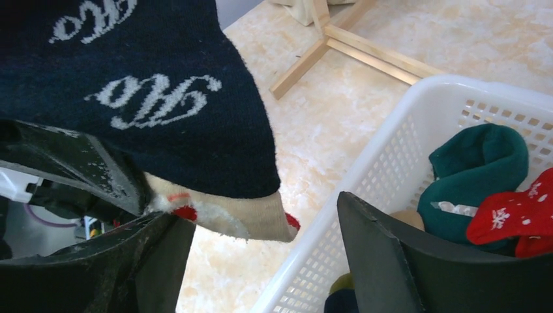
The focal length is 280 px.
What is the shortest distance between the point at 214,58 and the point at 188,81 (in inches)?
0.45

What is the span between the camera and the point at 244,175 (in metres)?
0.088

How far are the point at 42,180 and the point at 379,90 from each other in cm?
48.8

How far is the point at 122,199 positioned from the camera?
106mm

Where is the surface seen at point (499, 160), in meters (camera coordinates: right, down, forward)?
(0.197, 0.001, 0.247)

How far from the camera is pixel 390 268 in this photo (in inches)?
3.33

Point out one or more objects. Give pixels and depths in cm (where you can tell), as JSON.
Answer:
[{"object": "red patterned sock", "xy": [515, 212], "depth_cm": 21.3}, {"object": "green sock", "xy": [479, 163]}]

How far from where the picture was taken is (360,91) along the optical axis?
43.3cm

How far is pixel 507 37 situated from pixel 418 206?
0.290 meters

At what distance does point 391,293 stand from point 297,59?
479 millimetres

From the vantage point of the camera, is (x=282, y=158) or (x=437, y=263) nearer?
(x=437, y=263)

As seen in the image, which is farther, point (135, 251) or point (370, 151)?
point (370, 151)

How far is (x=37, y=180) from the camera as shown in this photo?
369mm

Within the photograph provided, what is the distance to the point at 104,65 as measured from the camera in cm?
7.7

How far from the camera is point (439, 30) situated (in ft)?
1.404

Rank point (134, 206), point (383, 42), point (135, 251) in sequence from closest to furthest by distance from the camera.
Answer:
point (135, 251)
point (134, 206)
point (383, 42)

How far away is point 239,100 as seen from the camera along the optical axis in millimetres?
75

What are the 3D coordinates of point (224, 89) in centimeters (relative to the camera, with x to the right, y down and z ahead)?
(-1.4, -1.8, 7.5)
